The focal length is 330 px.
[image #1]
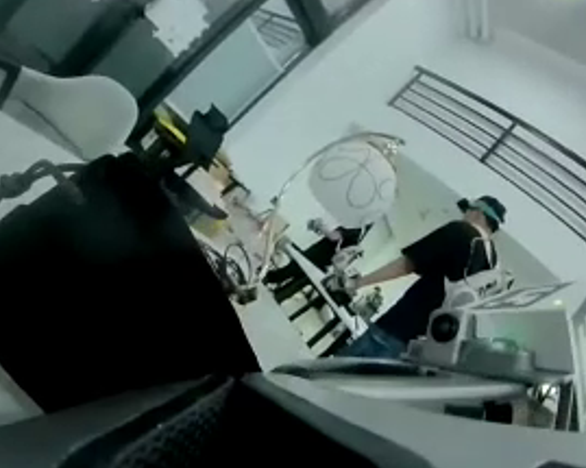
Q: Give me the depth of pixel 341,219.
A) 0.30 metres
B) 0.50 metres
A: B
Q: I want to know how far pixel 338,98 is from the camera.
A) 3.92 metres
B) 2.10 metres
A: A
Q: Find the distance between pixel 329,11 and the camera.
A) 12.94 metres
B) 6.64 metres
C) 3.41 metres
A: C
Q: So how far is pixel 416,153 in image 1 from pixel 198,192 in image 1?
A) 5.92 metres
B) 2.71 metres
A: B
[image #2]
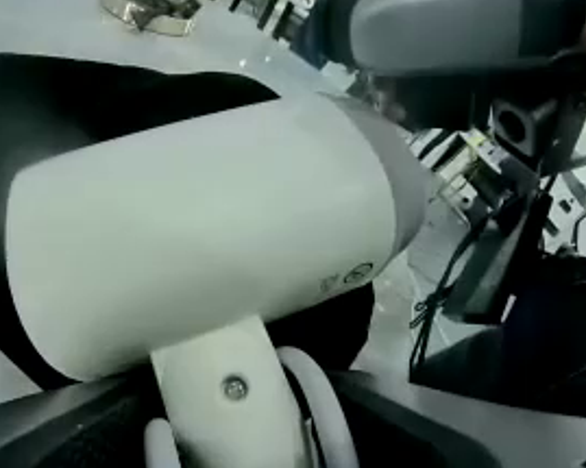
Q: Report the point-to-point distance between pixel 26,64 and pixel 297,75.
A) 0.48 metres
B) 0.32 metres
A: A
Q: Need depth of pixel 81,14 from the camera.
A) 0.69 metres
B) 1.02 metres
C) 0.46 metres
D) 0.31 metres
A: D
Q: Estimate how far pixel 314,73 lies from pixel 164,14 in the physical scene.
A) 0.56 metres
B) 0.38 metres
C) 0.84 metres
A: B
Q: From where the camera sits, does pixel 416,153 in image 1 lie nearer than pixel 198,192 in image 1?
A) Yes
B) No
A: B
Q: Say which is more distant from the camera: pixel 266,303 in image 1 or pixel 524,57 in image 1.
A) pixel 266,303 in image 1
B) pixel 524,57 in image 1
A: B
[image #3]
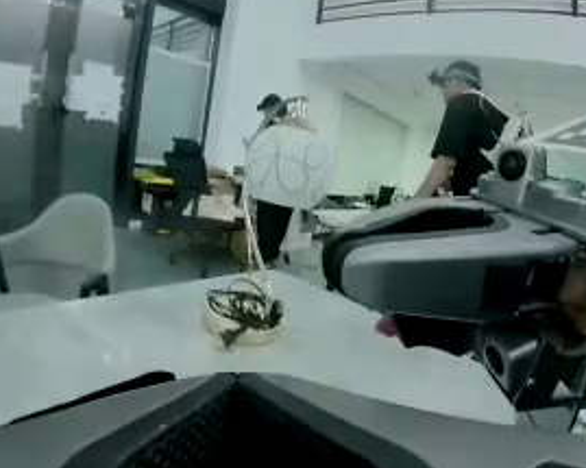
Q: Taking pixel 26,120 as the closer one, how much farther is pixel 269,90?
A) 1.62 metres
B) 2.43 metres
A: A
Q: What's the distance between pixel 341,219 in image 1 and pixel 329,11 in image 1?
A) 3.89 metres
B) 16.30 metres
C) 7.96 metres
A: A
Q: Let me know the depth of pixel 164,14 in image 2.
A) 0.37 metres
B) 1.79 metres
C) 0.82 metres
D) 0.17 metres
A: A
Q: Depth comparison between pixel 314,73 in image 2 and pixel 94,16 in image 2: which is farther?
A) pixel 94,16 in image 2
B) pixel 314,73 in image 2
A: B
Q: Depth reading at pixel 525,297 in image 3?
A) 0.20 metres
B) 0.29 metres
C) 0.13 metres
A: C
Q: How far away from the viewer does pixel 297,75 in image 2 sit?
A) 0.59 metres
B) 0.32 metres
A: A
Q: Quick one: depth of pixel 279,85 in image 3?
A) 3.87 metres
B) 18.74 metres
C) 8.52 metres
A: A
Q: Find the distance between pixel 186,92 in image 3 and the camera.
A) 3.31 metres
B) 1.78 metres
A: A
